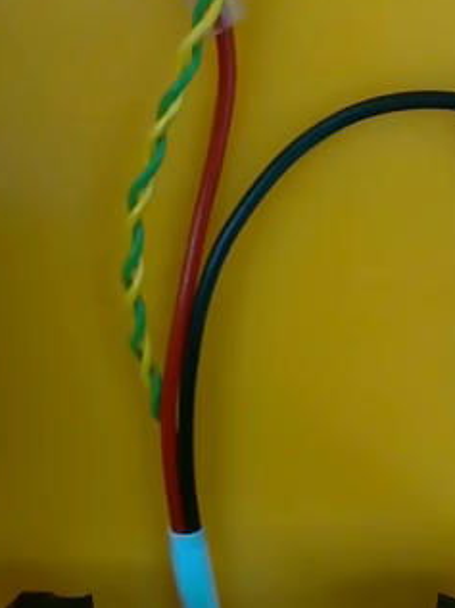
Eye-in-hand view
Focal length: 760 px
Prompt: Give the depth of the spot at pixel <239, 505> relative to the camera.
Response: ~4.1 in.

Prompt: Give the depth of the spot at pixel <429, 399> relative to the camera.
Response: ~3.7 in.

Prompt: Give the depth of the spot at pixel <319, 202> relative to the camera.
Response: ~3.4 in.

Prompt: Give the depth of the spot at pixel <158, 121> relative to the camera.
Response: ~3.1 in.

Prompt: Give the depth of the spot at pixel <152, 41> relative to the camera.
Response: ~3.2 in.

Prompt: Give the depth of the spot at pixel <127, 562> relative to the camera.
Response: ~4.3 in.

